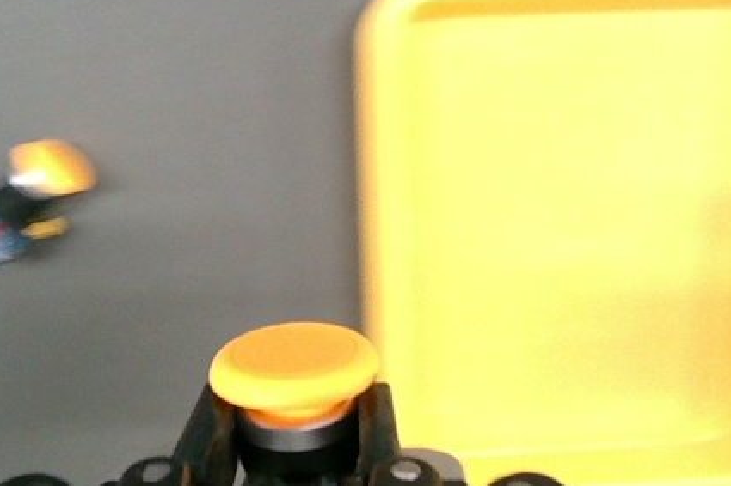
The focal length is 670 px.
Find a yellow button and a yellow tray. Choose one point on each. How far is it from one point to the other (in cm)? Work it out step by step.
Yellow button: pixel (293, 375), depth ≈ 14.3 cm
Yellow tray: pixel (599, 143), depth ≈ 40.3 cm
Offset across the image ≈ 18.7 cm
Depth offset = 40.3 - 14.3 = 26.0 cm
Total distance = √(offset across the image² + depth offset²) = √(18.7² + 26.0²) = 32.0 cm
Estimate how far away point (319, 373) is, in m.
0.144
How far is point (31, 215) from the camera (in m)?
0.389
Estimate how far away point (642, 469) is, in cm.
43.6
